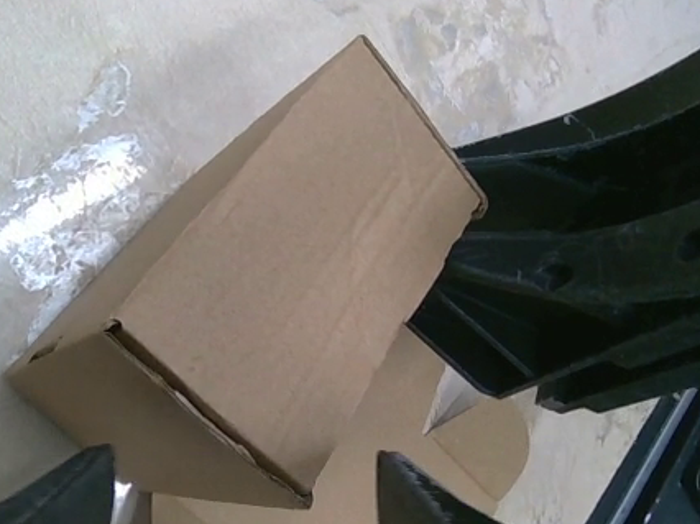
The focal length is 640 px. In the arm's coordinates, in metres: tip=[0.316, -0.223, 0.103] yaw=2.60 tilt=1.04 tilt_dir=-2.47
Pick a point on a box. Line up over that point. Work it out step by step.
Box: at (222, 350)
Where the gripper would land: (243, 460)
Error right in the image ≈ -0.011 m
Error up in the image ≈ 0.024 m
Image right, in the arm's axes = (cos(yaw), sin(yaw)) = (cos(2.60), sin(2.60)) = (-0.857, 0.516)
Image up, in the arm's axes = (-sin(yaw), cos(yaw)) = (-0.516, -0.857)
Move = error right × image right + error up × image up = -0.011 × (-0.857, 0.516) + 0.024 × (-0.516, -0.857) = (-0.003, -0.026) m
Target = tip + move = (0.316, -0.223) + (-0.003, -0.026) = (0.313, -0.249) m
Distance to move = √((-0.003)² + (-0.026)²) = 0.026 m
Lined up already (within 0.02 m)? 0.026 ≥ 0.02, so no
